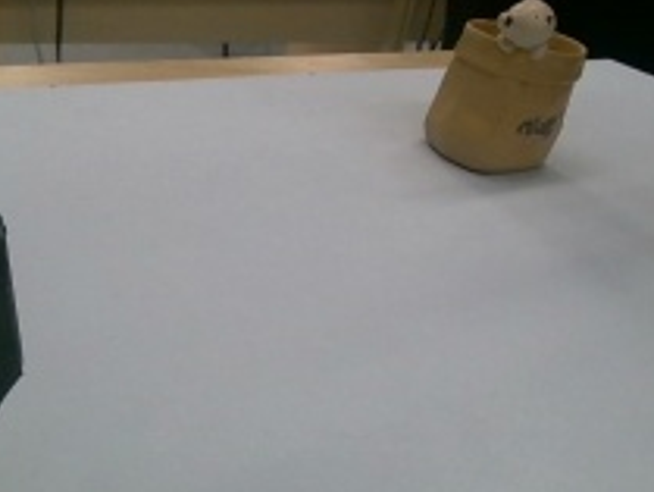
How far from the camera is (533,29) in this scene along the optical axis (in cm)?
37.4

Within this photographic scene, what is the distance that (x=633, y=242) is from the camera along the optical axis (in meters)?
0.380

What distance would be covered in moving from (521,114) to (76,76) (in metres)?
0.317

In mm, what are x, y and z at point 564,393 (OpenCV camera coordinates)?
(88, 55, 261)

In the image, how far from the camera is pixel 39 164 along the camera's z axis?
33.2 cm

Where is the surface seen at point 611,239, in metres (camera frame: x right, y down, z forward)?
(0.153, -0.004, 0.378)

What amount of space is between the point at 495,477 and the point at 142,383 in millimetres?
117

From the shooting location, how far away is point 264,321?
0.262 m

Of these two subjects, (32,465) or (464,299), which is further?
(464,299)

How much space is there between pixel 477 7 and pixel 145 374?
5.257 feet

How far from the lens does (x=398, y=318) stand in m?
0.281

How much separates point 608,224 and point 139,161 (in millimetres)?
264

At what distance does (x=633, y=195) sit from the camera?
1.439 ft

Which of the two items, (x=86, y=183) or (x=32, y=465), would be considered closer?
(x=32, y=465)

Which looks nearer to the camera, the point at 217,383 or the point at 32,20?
the point at 217,383

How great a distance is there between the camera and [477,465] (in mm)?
221

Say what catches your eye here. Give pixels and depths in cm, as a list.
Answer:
- pot [502,111]: 40.1 cm

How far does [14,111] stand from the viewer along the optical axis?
375mm
